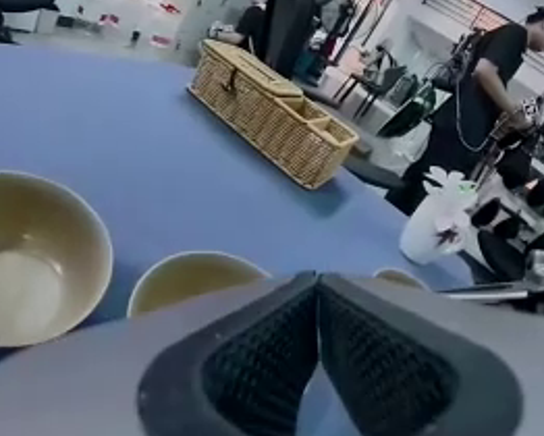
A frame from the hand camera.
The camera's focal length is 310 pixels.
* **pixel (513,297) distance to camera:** 10in
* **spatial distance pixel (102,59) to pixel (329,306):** 22in
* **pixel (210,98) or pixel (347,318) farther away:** Pixel (210,98)
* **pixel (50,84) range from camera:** 14in
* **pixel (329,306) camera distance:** 4in
